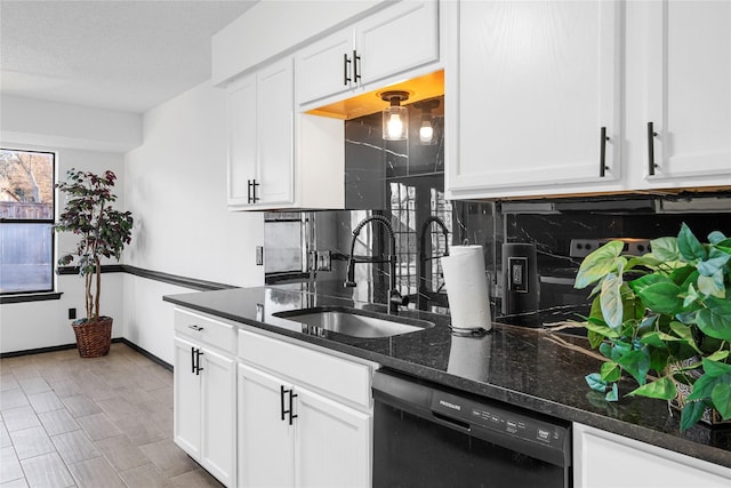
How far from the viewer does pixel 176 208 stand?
4590mm

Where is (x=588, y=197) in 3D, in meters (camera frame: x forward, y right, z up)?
(1.63, 0.73, 0.15)

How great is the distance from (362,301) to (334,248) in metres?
0.38

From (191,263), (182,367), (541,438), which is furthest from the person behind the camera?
(191,263)

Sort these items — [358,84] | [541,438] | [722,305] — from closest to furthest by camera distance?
[722,305] → [541,438] → [358,84]

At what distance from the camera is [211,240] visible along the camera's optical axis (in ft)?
13.3

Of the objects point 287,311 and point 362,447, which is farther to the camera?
point 287,311

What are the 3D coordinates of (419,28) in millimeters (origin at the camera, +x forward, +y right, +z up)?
(1796, 195, 775)

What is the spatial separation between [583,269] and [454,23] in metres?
1.02

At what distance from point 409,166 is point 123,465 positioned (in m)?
2.27

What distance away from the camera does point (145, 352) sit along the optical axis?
5.09m

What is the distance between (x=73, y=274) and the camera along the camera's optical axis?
5.41 metres

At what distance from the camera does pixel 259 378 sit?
207cm

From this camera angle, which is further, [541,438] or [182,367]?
[182,367]

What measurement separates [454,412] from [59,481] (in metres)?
2.38

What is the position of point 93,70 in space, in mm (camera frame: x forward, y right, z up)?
(3861, -2103, 1340)

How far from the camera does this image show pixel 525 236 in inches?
73.0

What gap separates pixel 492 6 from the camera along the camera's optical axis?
1.57 m

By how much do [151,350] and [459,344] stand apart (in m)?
4.19

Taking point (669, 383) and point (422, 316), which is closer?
point (669, 383)

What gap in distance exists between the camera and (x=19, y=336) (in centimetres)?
512

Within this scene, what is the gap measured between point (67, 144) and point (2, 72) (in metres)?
1.33

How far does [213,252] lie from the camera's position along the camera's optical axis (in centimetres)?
406
